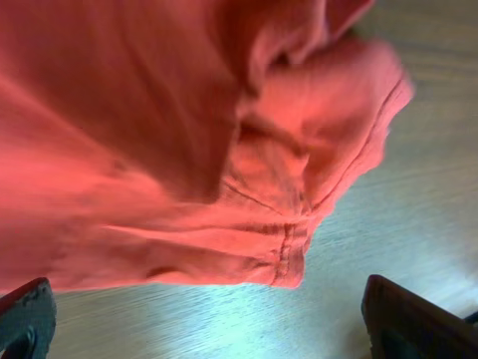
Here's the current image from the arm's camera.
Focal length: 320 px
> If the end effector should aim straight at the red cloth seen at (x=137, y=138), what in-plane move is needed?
Left by 2.9cm, up by 3.0cm.
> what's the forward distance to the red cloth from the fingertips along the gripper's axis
5.5cm.
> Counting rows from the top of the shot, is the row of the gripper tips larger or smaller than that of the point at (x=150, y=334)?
Smaller.
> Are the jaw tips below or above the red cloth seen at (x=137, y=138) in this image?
Below.
